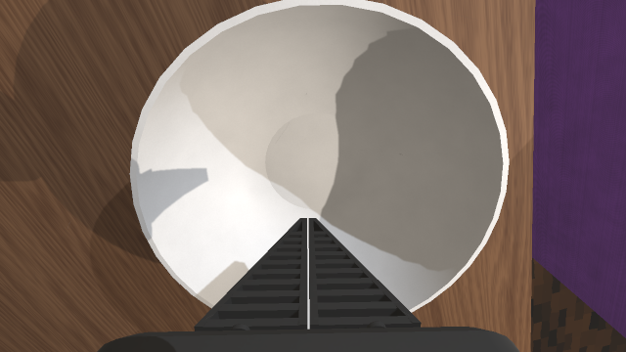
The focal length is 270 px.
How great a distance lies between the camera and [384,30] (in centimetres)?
12.5

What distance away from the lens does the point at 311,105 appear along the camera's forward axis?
0.620 ft

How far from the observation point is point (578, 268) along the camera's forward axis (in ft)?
2.173

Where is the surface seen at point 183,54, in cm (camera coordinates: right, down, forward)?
(-5.4, -5.1, 11.2)

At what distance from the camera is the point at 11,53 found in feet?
0.577

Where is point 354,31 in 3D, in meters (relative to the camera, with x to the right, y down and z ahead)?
(0.020, -0.071, 0.131)

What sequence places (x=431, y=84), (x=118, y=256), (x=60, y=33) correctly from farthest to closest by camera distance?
(x=118, y=256) > (x=60, y=33) > (x=431, y=84)

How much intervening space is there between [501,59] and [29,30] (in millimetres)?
312

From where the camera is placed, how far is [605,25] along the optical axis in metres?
0.447

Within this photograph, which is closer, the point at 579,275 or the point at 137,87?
the point at 137,87

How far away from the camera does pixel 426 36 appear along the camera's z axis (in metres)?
0.114

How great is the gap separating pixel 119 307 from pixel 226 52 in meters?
0.280

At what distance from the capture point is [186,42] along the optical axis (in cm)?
17.6

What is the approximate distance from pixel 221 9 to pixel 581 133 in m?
0.715

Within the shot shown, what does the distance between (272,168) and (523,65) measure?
0.638 ft

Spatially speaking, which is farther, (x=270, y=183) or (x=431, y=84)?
(x=270, y=183)

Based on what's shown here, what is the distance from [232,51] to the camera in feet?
0.429
